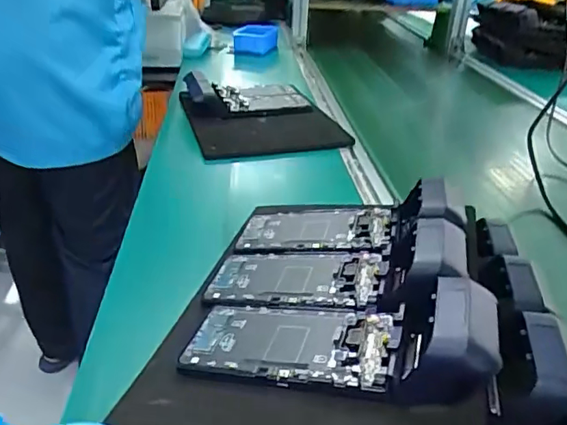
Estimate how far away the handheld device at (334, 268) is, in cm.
44.9
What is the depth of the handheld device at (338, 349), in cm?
38.2
